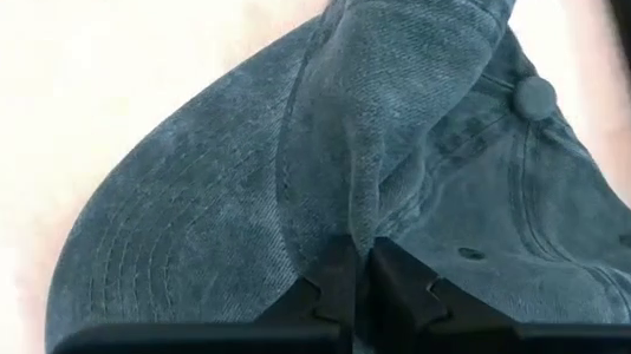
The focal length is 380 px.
please estimate depth for the surface at [135, 309]
Reply in plain English.
About 111 millimetres from the camera.
Along the viewing direction, how far away is the surface at [453, 290]? Reply in plain English.
I'd say 69 millimetres.
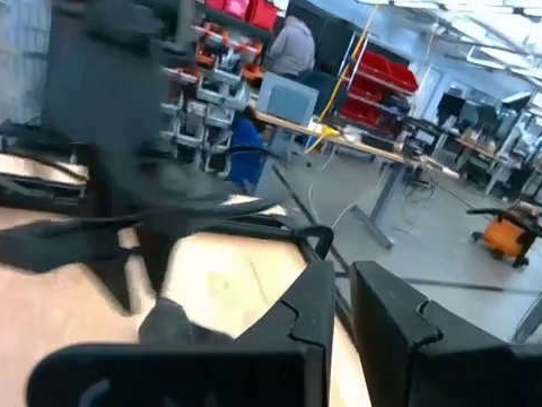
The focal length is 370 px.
please estimate depth for the surface at [463, 169]
Reply in plain English.
About 5314 millimetres from the camera.
Along the viewing direction, how far away is the surface at [474, 32]? Reply in plain English.
I'd say 4910 millimetres.
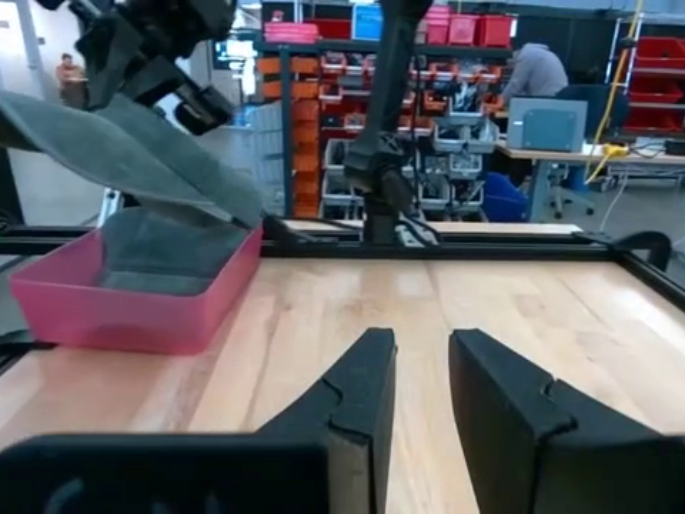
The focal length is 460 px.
please estimate depth for the surface at [460, 54]
Reply in plain English.
About 2027 millimetres from the camera.
Along the viewing direction, how far away is the surface at [534, 317]? Reply in plain English.
I'd say 525 millimetres.
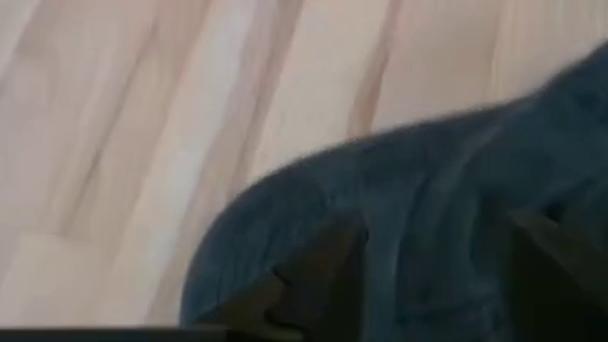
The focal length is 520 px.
please estimate depth for the surface at [551, 63]
Reply in plain English.
About 211 millimetres from the camera.
Along the viewing direction, how far away is the surface at [343, 163]? Reply in plain English.
I'd say 219 millimetres.
